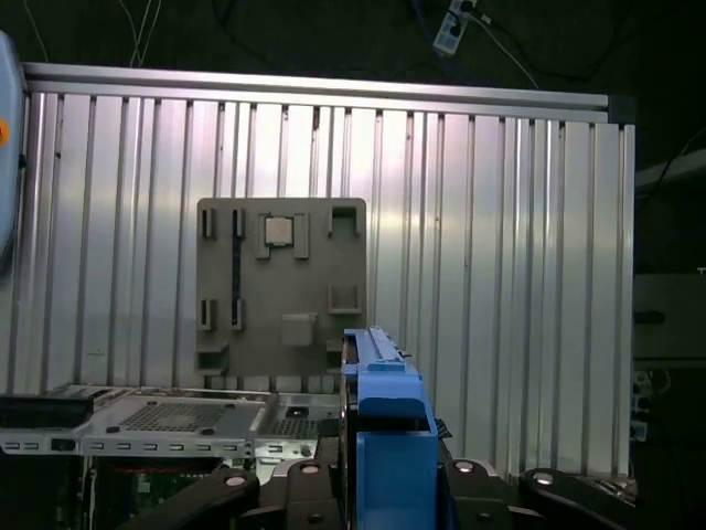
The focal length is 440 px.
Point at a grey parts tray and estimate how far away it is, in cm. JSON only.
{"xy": [321, 277], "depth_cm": 53.6}
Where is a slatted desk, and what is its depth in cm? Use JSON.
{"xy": [496, 277], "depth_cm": 55.5}
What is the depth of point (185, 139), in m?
0.55
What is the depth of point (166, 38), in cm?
139.9
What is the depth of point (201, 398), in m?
0.49
